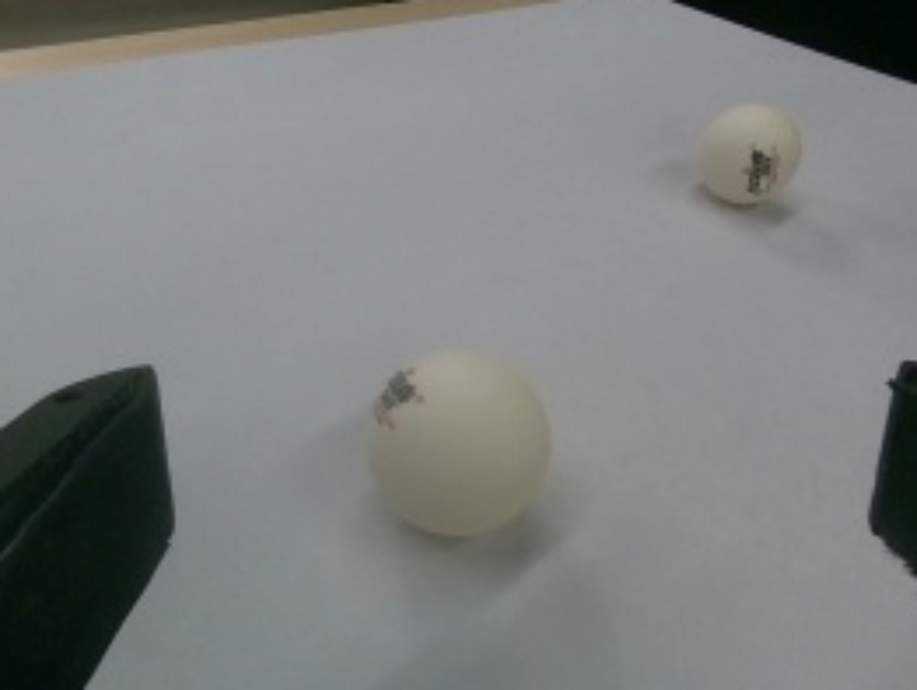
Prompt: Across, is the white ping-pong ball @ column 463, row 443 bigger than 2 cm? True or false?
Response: True

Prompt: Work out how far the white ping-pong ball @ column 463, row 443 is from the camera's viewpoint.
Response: I'd say 15.0 cm.

